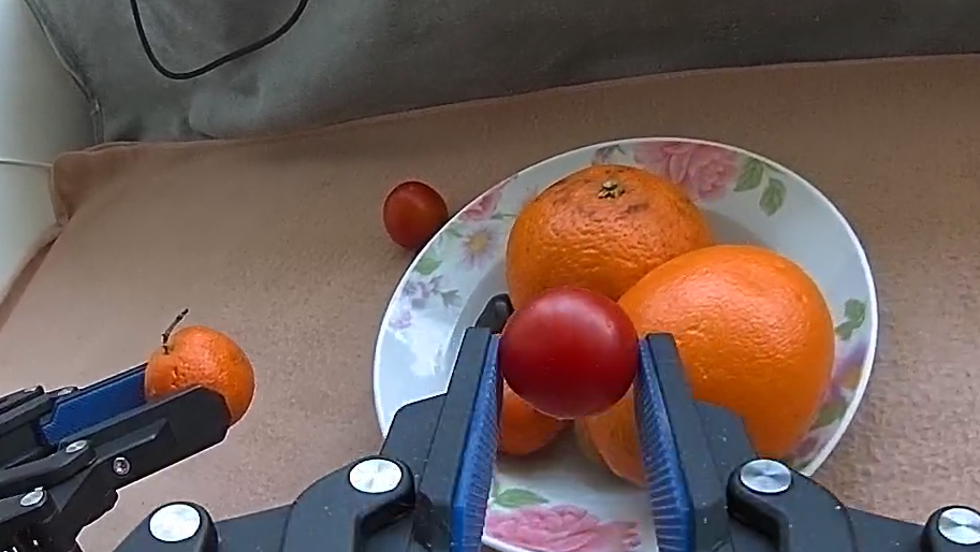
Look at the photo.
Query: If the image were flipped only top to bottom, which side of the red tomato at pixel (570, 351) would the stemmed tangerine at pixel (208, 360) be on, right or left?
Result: left
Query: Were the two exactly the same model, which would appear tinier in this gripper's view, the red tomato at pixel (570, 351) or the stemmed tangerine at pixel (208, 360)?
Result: the stemmed tangerine
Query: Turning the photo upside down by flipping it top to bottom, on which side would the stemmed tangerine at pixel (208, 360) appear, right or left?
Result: left
